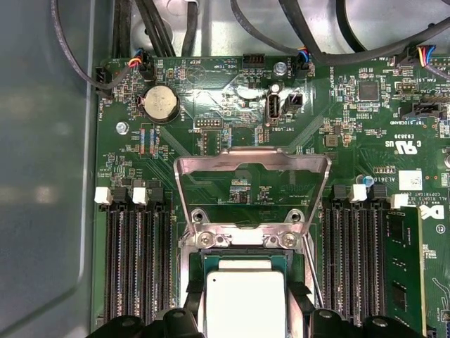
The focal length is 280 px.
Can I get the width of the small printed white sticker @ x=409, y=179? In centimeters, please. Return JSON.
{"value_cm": 1.3}
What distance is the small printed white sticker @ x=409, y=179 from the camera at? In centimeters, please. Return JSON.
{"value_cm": 15.9}
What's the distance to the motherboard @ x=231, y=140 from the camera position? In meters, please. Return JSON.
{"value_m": 0.165}
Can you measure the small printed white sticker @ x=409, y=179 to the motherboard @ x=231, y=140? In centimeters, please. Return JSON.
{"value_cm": 10.5}
